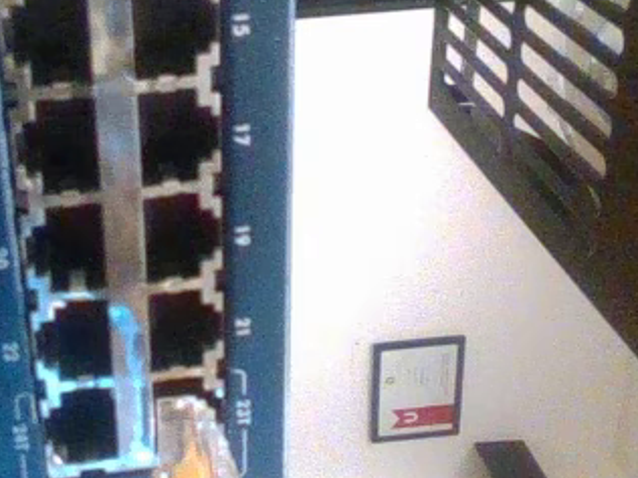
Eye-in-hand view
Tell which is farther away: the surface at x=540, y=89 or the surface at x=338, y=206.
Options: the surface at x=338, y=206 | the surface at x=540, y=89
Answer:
the surface at x=338, y=206
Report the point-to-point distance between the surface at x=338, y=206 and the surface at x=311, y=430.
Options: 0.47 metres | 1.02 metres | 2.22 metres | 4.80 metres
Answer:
1.02 metres
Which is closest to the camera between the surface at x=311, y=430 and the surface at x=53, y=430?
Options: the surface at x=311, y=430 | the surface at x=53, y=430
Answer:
the surface at x=53, y=430
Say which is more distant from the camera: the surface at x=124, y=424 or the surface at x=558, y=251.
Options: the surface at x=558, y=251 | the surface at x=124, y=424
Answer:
the surface at x=558, y=251
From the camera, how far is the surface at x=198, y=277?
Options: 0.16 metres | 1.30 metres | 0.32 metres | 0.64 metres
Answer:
0.16 metres
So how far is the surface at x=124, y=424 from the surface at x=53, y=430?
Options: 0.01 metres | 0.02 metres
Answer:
0.01 metres
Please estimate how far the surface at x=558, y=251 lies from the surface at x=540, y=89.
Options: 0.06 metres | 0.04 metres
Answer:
0.06 metres
